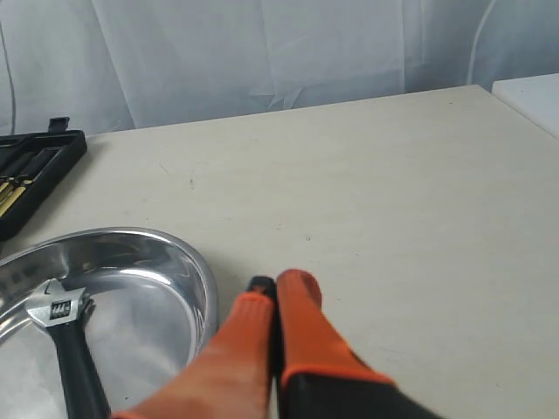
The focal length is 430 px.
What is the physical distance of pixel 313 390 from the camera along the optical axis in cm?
6.6

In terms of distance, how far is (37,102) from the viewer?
0.722 meters

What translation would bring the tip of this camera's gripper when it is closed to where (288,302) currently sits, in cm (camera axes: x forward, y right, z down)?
(-2.2, 0.3, -0.7)

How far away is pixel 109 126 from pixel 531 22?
71.7cm

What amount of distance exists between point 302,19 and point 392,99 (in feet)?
0.615

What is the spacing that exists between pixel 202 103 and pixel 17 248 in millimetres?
378

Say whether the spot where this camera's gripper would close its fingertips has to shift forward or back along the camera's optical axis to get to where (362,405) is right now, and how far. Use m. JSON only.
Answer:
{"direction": "back", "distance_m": 0.058}

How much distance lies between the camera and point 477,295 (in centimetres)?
34.3

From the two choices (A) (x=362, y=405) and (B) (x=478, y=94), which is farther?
(B) (x=478, y=94)

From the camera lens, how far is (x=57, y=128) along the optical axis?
645 mm

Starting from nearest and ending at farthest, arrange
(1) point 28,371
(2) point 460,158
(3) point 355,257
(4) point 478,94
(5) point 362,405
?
(5) point 362,405 < (1) point 28,371 < (3) point 355,257 < (2) point 460,158 < (4) point 478,94

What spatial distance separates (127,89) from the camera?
718 mm

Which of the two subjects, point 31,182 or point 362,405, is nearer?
point 362,405

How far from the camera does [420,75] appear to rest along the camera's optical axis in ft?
2.393

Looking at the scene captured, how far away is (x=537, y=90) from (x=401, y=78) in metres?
0.201

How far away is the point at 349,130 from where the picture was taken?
60.6 centimetres

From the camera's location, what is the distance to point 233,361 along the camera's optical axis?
7.5cm

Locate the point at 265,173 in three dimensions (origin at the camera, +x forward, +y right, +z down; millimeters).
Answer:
(534, -16, -23)

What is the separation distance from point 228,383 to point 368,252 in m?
0.342

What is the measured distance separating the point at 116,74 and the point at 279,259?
47.3cm

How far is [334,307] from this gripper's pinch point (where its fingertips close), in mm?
240

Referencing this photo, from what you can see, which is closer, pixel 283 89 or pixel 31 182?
pixel 31 182

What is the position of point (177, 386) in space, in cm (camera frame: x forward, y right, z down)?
(6.6, -1.5, 3.0)

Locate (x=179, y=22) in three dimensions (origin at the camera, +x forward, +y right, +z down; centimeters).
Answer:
(66.2, -15.1, -25.8)

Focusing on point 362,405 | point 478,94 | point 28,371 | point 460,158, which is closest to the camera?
point 362,405

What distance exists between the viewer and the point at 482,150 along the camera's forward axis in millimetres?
522

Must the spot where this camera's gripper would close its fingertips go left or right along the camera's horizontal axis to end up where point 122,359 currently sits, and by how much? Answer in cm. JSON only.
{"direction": "left", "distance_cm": 11.8}
